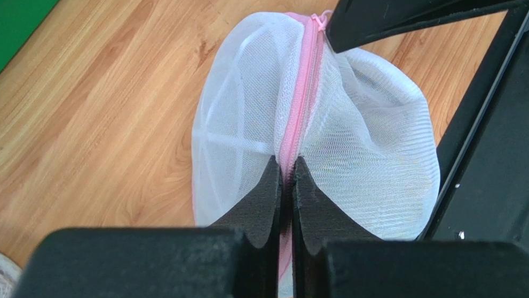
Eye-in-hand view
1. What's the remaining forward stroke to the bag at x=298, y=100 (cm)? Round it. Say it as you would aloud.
two centimetres
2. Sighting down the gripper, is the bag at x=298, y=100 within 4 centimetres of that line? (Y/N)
Y
